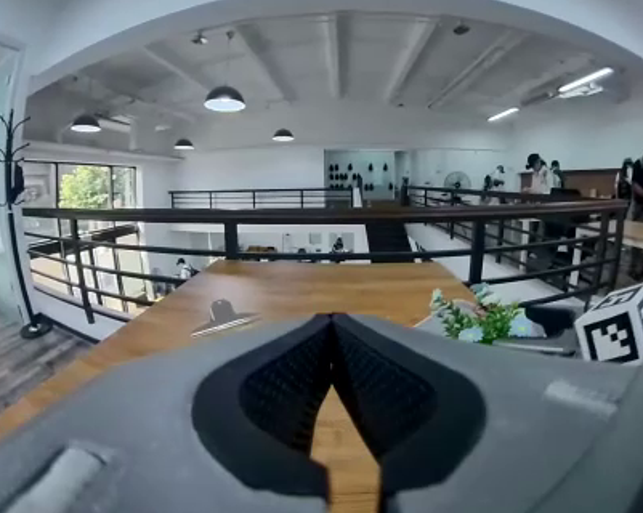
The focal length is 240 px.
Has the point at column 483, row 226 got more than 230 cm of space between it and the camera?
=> No.
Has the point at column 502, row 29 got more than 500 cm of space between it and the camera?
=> No.
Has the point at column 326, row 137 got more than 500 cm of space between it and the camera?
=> Yes.
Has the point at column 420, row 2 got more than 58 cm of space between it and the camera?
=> Yes.
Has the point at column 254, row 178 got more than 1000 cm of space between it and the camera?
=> No.
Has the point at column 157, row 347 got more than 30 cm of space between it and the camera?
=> Yes.
